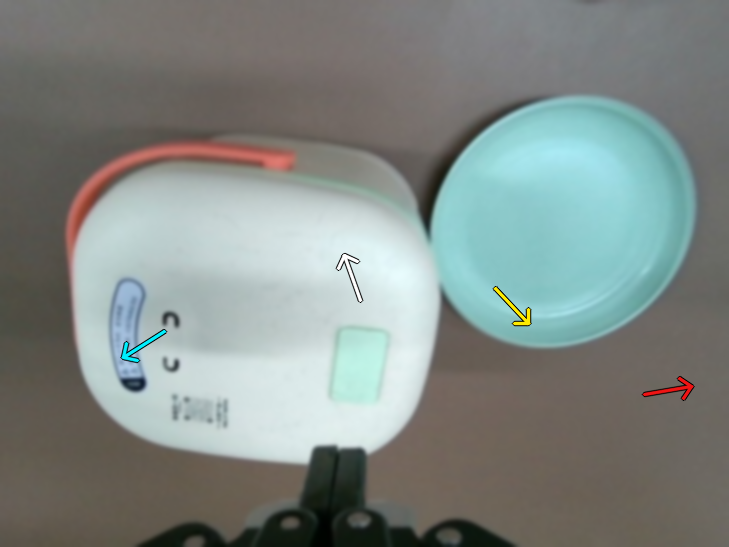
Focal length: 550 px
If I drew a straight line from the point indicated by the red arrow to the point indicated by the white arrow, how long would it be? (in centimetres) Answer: about 40.0 cm
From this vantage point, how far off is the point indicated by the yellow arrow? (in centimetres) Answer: about 44.9 cm
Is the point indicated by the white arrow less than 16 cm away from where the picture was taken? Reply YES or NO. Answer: NO
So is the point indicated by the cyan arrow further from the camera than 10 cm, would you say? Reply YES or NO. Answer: YES
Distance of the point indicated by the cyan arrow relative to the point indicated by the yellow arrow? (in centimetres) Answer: about 31.1 cm
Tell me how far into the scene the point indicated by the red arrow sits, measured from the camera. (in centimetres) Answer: about 48.2 cm
